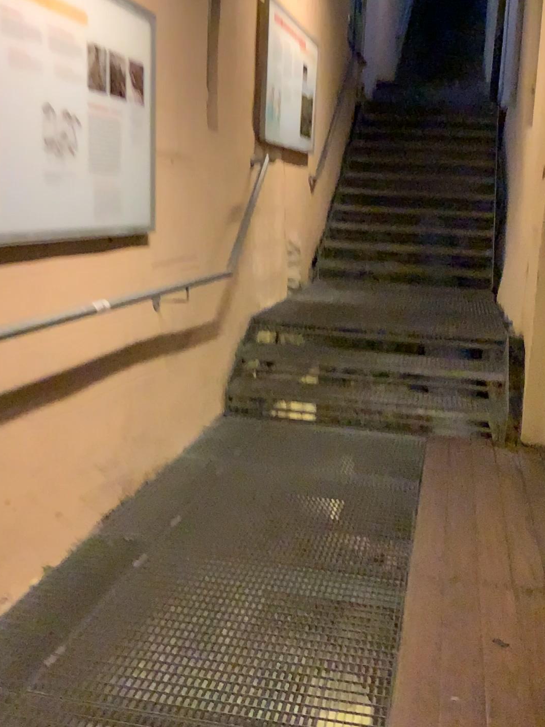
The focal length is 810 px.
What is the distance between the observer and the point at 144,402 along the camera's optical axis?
3675 mm

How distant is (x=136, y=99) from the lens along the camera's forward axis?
3.38 metres

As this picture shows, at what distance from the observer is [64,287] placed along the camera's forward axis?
112 inches

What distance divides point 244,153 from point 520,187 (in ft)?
5.39

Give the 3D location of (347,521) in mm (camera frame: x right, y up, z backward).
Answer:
(310, -650, -3327)

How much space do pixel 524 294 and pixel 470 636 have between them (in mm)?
2379

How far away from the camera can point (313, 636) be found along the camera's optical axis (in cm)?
246

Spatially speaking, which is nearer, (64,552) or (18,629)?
(18,629)

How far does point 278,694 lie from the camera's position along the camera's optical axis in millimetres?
2163

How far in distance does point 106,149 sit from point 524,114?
2.32 m

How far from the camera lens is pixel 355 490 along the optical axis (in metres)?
3.67

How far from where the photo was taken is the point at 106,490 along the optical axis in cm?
330

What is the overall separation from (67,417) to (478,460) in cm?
218

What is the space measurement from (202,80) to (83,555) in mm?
2587

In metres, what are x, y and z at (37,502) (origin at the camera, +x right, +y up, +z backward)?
(-0.79, -0.46, -2.75)

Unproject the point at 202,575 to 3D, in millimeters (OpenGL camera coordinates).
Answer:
(-245, -736, -2830)

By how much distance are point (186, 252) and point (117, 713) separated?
2.49 meters

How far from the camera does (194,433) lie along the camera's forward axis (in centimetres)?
430

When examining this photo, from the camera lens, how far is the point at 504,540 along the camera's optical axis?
3.20 meters
